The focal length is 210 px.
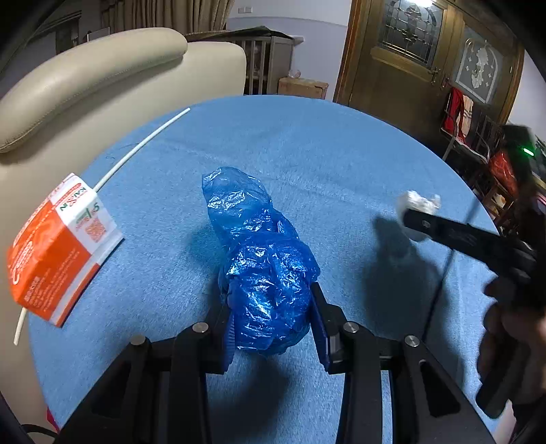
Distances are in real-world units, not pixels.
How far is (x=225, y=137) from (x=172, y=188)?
145 millimetres

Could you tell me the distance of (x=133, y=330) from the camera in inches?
5.48

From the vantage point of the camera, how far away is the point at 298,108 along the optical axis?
0.459 m

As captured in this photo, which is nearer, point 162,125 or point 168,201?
point 168,201

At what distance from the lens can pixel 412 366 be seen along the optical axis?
4.9 centimetres

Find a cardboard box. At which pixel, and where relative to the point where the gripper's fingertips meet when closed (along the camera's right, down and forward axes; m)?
(302,88), offset (0.290, -1.413, 1.487)

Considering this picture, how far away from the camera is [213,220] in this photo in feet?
0.428

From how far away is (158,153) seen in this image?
297 mm

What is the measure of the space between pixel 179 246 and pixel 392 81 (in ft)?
8.455

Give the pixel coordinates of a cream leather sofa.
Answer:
[102,79]

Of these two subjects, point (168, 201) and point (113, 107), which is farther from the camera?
point (113, 107)

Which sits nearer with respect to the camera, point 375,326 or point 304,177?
point 375,326

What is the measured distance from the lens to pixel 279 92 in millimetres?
1711

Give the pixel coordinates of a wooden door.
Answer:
(410,68)

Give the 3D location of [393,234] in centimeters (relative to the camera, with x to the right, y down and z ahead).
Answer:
(15.1, 0.0, 22.8)

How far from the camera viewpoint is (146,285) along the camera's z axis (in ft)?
0.546

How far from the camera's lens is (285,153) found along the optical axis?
0.312 meters

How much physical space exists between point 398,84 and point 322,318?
2.607 metres

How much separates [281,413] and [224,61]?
0.856m

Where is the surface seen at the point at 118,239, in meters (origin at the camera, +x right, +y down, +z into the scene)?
(-0.165, 0.005, 0.183)

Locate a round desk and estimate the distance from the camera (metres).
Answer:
(341, 164), 0.307 metres
